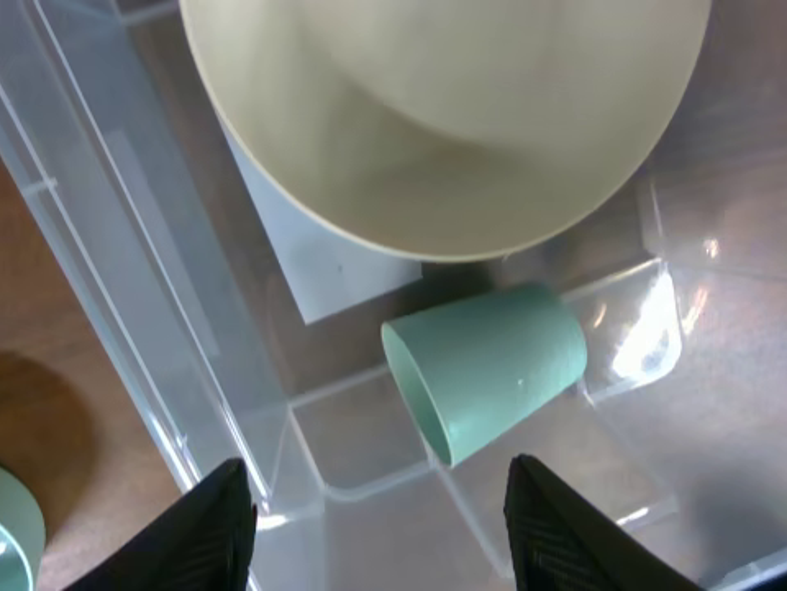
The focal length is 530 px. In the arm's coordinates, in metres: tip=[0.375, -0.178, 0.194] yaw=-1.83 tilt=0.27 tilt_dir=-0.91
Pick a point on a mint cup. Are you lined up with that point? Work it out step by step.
Mint cup: at (487, 353)
Where the gripper would land: (322, 271)
Gap right in the image ~ 0.076 m
Gap up in the image ~ -0.032 m
Image right, in the arm's axes = (cos(yaw), sin(yaw)) = (cos(-1.83), sin(-1.83)) = (-0.256, -0.967)
Image up, in the arm's axes = (-sin(yaw), cos(yaw)) = (0.967, -0.256)
Move = gap right * image right + gap up * image up = 0.076 * (-0.256, -0.967) + (-0.032) * (0.967, -0.256) = (-0.050, -0.065) m
New position = tip + move = (0.375, -0.178) + (-0.050, -0.065) = (0.325, -0.243) m
Length of the move = sqrt((-0.050)**2 + (-0.065)**2) = 0.082 m
Lined up (within 0.02 m)? 0.082 >= 0.02, so no
